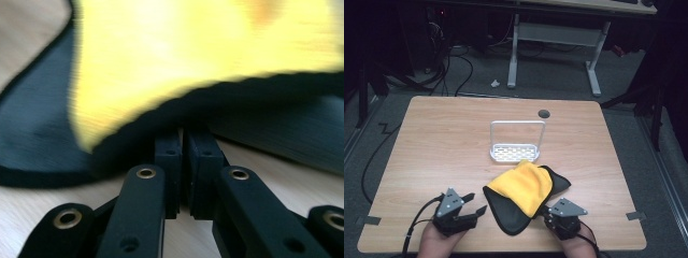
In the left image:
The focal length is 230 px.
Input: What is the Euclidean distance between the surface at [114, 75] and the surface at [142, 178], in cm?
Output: I'd say 7.1 cm.
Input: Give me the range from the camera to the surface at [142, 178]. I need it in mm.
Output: Roughly 68 mm from the viewpoint.
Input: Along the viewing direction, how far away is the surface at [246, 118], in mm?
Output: Maybe 117 mm.
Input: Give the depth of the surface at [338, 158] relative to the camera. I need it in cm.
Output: The surface at [338, 158] sits about 13.1 cm away.
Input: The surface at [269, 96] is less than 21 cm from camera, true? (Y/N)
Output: Y
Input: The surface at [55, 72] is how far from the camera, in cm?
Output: The depth is 17.0 cm.
